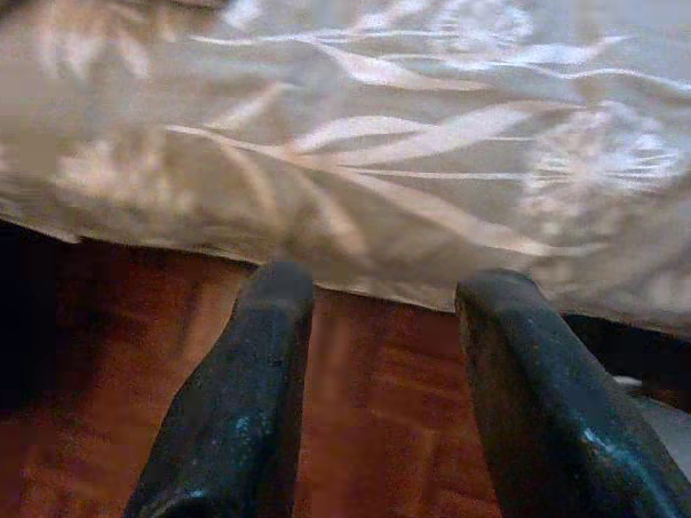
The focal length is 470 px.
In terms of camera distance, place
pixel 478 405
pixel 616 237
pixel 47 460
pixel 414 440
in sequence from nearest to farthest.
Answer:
1. pixel 478 405
2. pixel 616 237
3. pixel 414 440
4. pixel 47 460

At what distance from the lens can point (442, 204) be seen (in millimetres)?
287

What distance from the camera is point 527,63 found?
27.6cm

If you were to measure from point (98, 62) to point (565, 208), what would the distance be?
12.73 inches

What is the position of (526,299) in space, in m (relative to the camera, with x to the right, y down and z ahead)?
(0.032, 0.007, 0.080)

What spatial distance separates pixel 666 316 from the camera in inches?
11.31

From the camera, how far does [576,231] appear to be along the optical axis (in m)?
0.27

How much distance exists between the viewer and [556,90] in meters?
0.27

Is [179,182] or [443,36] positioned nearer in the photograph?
[443,36]

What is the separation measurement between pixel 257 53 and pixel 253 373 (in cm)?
28.8

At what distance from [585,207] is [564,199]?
1.3 centimetres

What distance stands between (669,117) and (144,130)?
1.085 feet

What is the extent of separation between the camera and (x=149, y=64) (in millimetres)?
314

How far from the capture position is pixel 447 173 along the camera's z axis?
28.2 centimetres

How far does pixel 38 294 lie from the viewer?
84.4 centimetres

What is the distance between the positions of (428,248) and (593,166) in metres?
0.11

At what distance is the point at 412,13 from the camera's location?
11.46 inches

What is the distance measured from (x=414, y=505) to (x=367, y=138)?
596 mm

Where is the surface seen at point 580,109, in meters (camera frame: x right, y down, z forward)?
(0.138, -0.088, 0.268)

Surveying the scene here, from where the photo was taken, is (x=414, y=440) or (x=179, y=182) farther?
(x=414, y=440)

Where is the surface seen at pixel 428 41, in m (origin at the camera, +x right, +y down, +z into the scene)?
(0.051, -0.136, 0.287)

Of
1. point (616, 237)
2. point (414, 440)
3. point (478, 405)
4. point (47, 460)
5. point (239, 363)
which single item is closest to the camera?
point (239, 363)

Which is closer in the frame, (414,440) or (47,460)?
(414,440)
